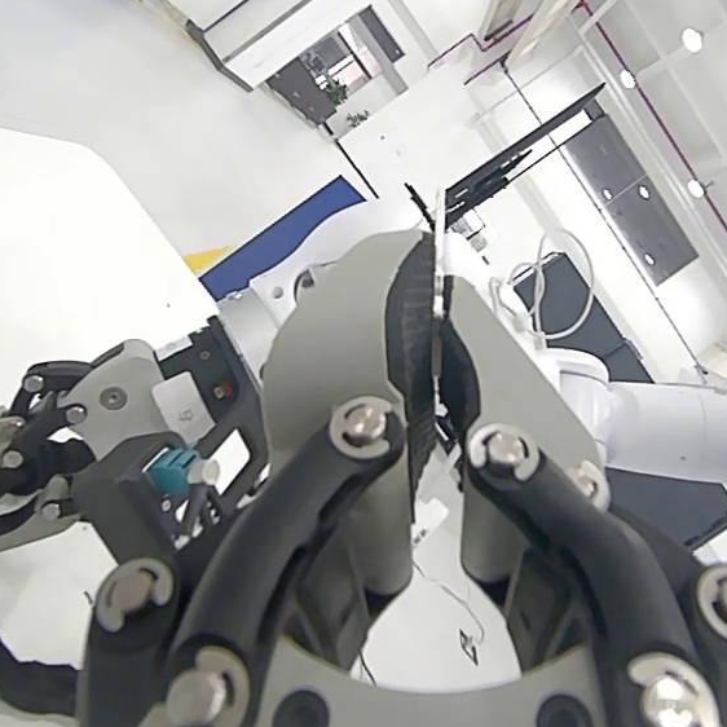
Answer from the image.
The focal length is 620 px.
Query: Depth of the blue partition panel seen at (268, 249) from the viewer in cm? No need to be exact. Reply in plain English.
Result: Estimated at 134 centimetres.
